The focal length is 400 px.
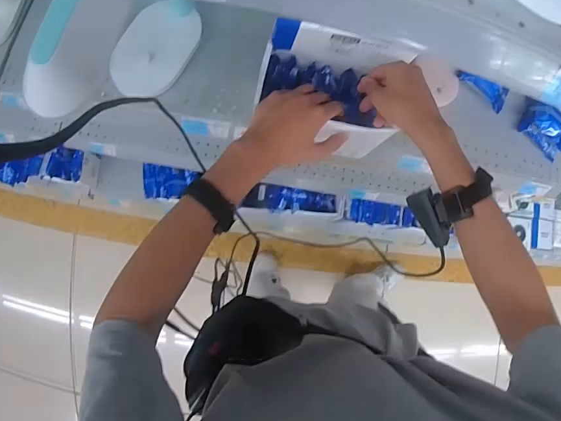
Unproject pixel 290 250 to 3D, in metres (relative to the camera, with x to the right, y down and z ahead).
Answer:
(0.036, 0.150, 1.525)

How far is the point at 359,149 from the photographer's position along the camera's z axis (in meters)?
0.630

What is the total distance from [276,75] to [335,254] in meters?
1.061

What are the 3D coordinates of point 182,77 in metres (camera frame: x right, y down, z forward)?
(-0.172, -0.208, 0.623)

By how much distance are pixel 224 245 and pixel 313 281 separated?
0.358 m

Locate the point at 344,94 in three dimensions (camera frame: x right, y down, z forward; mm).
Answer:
(88, -169, 562)

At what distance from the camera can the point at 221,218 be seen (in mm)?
419

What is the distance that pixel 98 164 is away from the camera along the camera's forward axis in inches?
47.63

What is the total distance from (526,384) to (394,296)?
1662 millimetres

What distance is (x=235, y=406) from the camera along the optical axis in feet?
1.184

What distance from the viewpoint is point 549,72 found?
0.269 m

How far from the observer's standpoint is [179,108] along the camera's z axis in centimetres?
63.3

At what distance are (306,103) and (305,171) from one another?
1.820ft

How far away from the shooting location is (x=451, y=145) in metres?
0.408

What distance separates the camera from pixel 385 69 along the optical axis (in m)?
0.464

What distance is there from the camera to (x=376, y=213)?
1201 millimetres
